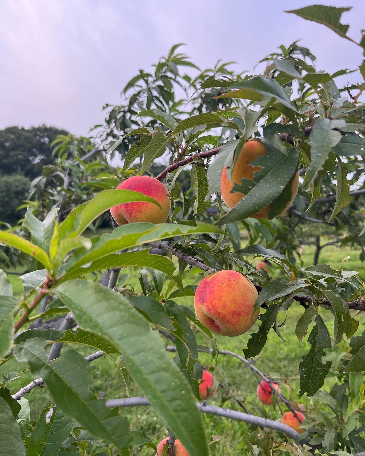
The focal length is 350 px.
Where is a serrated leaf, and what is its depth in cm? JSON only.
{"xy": [137, 239], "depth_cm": 24.2}
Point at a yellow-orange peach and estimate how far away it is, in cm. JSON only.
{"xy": [248, 173], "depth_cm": 33.1}
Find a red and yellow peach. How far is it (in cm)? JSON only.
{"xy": [226, 303], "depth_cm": 37.8}
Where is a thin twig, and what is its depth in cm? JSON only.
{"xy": [214, 411], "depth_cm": 58.2}
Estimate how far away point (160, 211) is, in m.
0.425
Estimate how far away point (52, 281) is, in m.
0.260
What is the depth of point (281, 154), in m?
0.292
